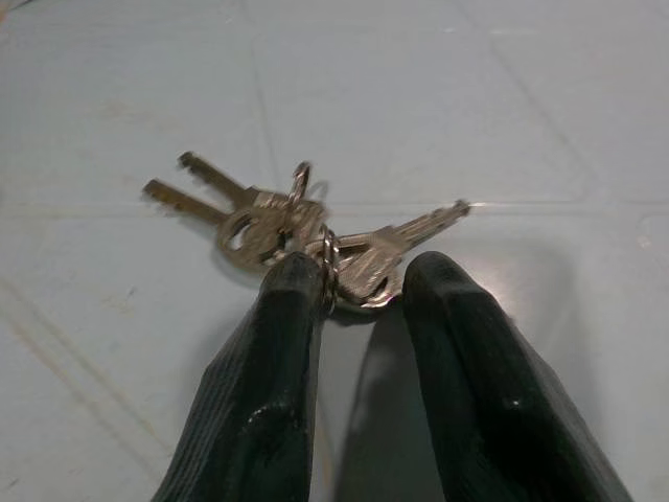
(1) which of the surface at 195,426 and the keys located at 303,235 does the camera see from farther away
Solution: the keys located at 303,235
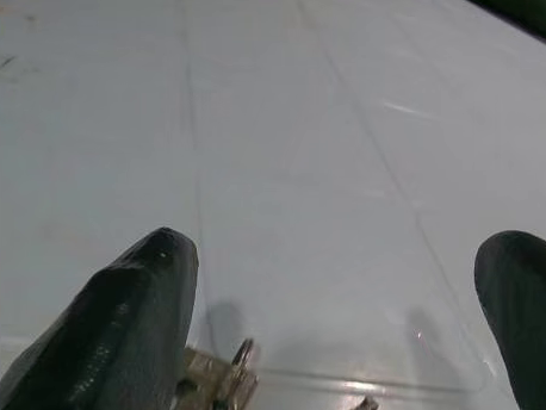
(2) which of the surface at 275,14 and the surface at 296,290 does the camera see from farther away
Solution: the surface at 275,14
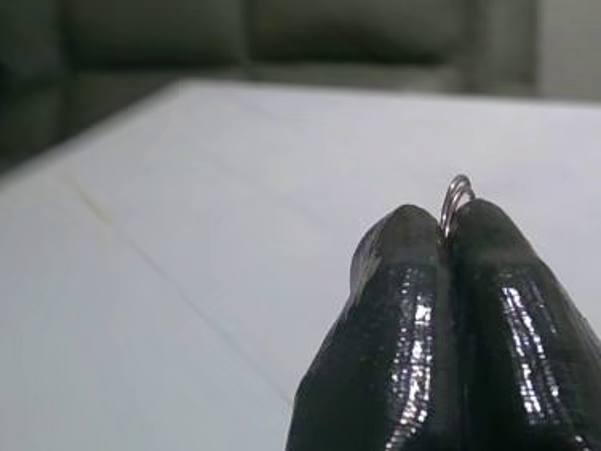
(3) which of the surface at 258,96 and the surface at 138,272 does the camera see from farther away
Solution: the surface at 258,96
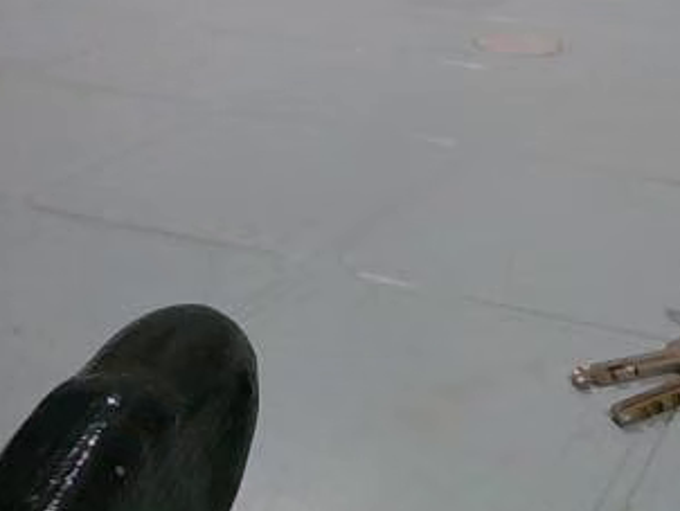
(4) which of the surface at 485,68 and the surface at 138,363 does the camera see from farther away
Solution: the surface at 485,68
